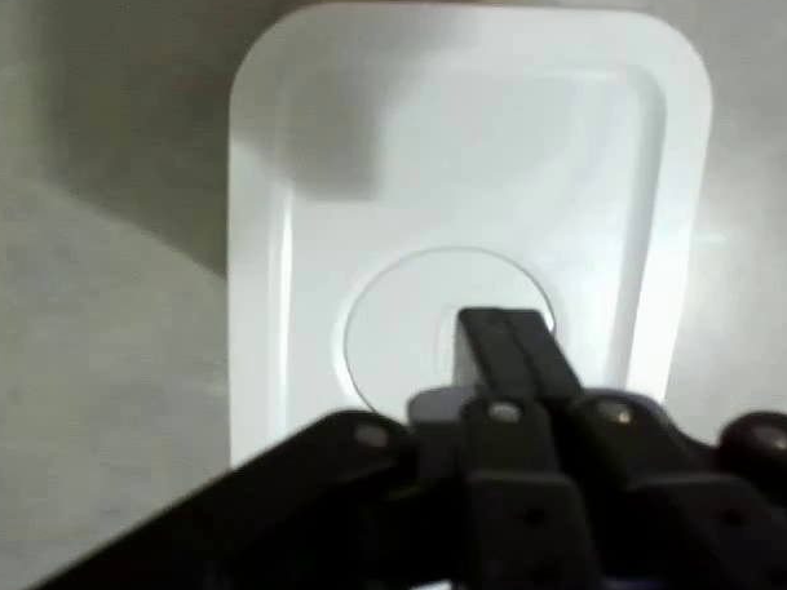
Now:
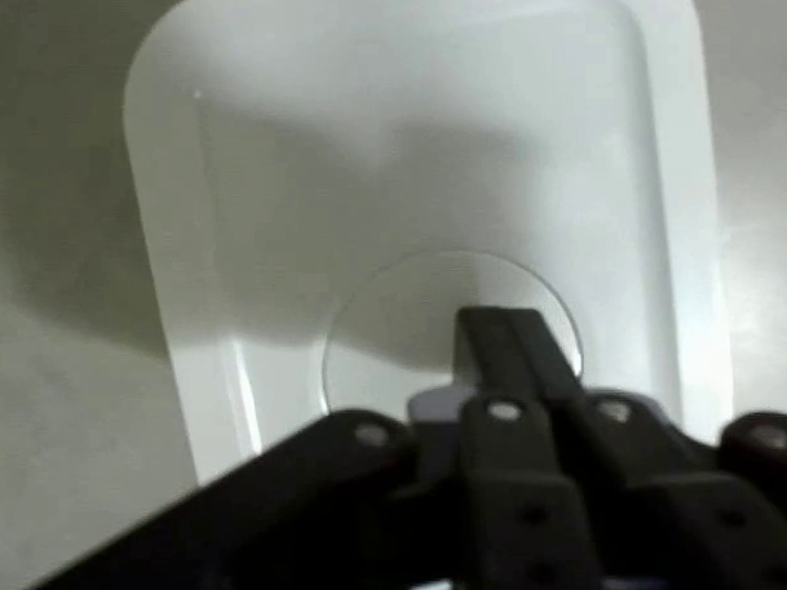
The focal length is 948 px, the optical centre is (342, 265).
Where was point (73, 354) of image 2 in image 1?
[88, 237]
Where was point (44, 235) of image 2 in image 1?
[82, 127]
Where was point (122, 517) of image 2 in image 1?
[106, 386]
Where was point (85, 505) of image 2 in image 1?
[75, 371]
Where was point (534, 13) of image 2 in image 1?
[584, 77]
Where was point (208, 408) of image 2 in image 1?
[253, 339]
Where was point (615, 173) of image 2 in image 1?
[617, 216]
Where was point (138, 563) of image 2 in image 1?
on the gripper
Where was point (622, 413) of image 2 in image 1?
on the gripper
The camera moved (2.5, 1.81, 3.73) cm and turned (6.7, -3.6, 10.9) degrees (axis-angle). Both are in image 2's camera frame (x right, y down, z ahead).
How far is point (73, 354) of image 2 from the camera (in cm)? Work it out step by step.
Same point in image 1: (88, 237)
Lens distortion: small
With the camera's turn undone = (88, 237) rotated by (-6.7, 3.6, -10.9) degrees = (159, 390)
Parallax in x = 159 - 73 = 86 px
Pixels from centre = 159 - 342 = -183 px
Depth = (focal length * move right - pixels from centre * move ahead) / parallax = (948 * 2.5 - (-183) * 3.73) / 86 = (2370 - (-682.59)) / 86 = 3052.59 / 86 = 35.5 cm
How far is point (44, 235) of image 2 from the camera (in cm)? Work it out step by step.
Same point in image 1: (82, 127)
Lens distortion: small
With the camera's turn undone = (82, 127) rotated by (-6.7, 3.6, -10.9) degrees = (136, 284)
Parallax in x = 136 - 44 = 92 px
Pixels from centre = 136 - 342 = -206 px
Depth = (focal length * move right - pixels from centre * move ahead) / parallax = (948 * 2.5 - (-206) * 3.73) / 92 = (2370 - (-768.38)) / 92 = 3138.38 / 92 = 34.1 cm
